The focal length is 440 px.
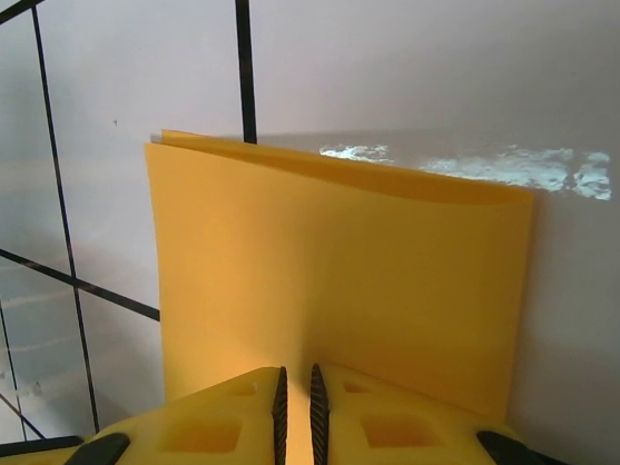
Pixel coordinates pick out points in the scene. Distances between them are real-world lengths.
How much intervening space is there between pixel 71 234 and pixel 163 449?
121 millimetres

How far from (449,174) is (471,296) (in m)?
0.019

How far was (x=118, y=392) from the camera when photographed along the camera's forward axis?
15.9 cm

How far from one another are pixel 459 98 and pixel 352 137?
19mm

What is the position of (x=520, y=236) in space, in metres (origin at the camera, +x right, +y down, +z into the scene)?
(0.030, 0.001, 0.064)

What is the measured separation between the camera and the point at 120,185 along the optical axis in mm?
129

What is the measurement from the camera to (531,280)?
0.065 metres

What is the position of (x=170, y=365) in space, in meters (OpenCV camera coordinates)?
(-0.042, 0.040, 0.131)

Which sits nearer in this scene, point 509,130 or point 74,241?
point 509,130

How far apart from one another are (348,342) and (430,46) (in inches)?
2.14

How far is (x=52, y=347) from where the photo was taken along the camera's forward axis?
19.2 cm

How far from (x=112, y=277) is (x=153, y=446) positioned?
0.315 ft

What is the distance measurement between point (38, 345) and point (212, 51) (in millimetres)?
180

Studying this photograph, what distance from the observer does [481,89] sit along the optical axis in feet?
0.209

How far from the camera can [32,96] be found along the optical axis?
15.6 cm

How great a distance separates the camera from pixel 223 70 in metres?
0.094

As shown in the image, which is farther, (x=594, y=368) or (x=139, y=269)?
(x=139, y=269)

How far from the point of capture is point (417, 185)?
0.235ft

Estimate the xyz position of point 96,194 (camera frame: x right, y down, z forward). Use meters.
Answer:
(-0.070, -0.013, 0.140)

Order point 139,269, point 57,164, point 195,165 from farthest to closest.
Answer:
point 57,164 → point 139,269 → point 195,165

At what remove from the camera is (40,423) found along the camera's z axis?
0.739 ft

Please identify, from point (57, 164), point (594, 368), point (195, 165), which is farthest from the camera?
point (57, 164)
